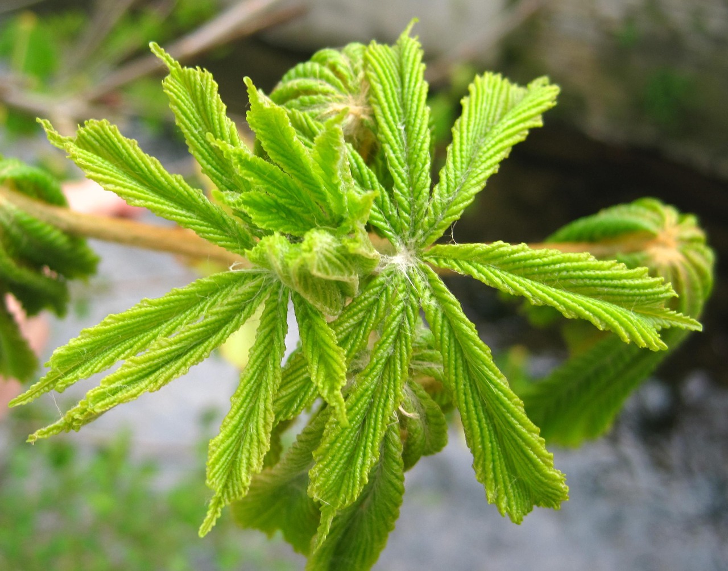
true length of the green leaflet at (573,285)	6 cm
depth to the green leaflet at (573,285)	18 cm
